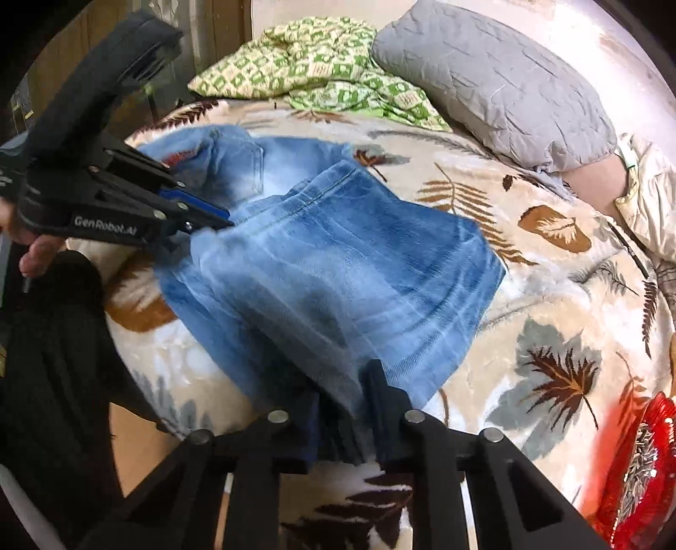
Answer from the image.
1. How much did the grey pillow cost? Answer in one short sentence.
The photo can't show what the pillow cost.
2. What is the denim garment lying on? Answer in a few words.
A blanket-covered bed
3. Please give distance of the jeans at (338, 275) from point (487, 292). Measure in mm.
around 98 millimetres
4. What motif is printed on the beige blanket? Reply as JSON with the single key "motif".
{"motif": "leaves"}
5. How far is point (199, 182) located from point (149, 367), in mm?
around 173 millimetres
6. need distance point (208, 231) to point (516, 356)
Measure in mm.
around 225 millimetres
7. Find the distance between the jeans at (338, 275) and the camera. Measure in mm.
around 145 millimetres
